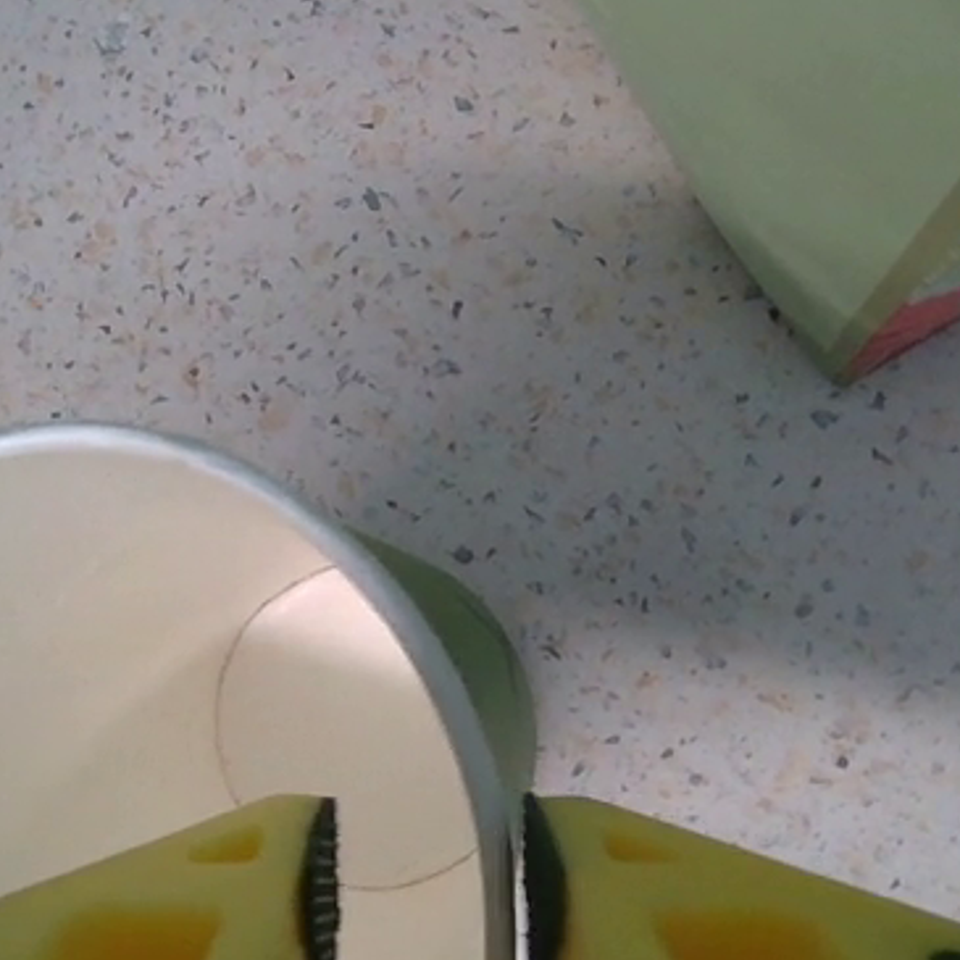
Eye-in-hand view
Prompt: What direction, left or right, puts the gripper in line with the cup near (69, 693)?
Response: left

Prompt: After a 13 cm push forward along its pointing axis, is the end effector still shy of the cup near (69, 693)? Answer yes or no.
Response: no

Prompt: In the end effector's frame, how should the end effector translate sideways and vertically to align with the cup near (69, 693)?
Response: 5.3 cm left, then 2.6 cm down

